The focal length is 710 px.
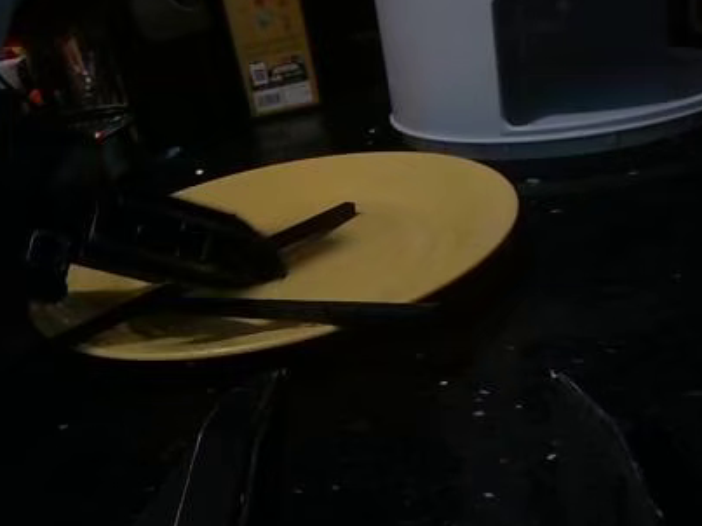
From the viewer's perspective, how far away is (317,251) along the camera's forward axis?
1.043 ft

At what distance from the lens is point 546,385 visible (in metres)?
0.209

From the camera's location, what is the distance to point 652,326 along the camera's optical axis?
0.228 metres

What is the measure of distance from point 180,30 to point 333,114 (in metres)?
0.143

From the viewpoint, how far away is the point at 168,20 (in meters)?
0.574

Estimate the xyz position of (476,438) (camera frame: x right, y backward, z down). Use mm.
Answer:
(35, -193, 49)

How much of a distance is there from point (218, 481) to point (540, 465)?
12.1 centimetres

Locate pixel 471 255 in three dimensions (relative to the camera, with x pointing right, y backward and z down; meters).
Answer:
(0.045, -0.264, -0.003)

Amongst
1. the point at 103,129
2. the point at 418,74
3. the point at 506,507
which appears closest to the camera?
the point at 506,507

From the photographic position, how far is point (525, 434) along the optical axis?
0.190 m

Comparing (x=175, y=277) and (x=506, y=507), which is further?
(x=175, y=277)

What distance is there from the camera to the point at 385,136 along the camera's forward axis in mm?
515

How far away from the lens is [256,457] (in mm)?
83

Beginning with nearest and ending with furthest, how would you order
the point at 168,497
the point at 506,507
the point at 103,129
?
the point at 168,497, the point at 506,507, the point at 103,129

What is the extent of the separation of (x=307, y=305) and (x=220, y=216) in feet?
0.201

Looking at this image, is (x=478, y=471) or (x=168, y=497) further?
(x=478, y=471)

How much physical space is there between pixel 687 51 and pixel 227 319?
1.329 feet

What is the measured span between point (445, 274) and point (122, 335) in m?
0.118

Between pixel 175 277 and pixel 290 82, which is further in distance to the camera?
pixel 290 82

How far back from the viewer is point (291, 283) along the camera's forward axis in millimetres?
290

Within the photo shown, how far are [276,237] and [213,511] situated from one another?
246 millimetres

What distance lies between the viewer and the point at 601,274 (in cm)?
26.6

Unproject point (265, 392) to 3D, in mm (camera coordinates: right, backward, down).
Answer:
(-12, -99, 18)
